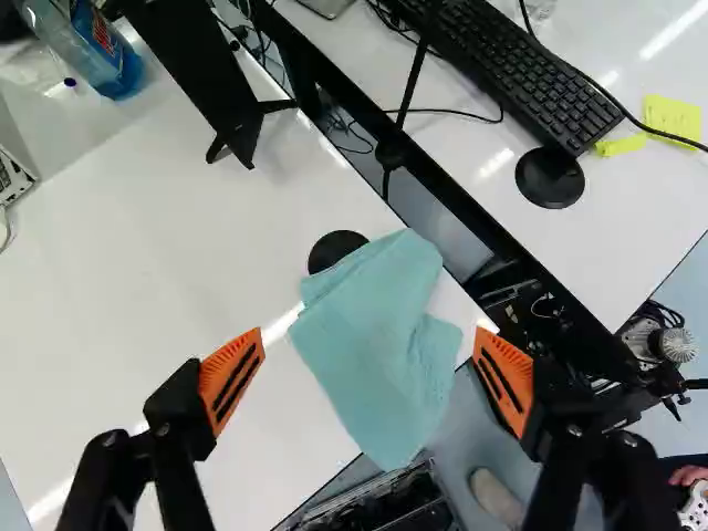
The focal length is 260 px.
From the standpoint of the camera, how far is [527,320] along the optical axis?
91.9 cm

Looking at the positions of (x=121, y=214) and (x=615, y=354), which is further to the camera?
(x=615, y=354)

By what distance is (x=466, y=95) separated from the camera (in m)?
0.38

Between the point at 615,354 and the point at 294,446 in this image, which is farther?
the point at 615,354

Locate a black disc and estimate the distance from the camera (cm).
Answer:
(336, 251), 34.2 cm

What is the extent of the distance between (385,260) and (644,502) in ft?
0.83

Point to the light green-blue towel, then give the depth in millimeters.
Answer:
(382, 332), 287 millimeters

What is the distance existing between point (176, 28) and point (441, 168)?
297mm

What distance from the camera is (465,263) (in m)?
1.11

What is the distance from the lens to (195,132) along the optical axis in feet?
1.27

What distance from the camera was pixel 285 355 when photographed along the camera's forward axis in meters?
0.32

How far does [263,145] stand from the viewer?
0.38 m

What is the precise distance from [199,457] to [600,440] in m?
0.17

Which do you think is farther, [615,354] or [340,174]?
[615,354]

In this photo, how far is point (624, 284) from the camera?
0.32m

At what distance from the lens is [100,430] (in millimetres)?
306

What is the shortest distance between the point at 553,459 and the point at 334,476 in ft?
0.88

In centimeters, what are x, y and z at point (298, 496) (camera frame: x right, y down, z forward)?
(-7.3, 24.0, 28.6)

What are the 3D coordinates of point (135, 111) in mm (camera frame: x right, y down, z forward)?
(-357, -256, 401)
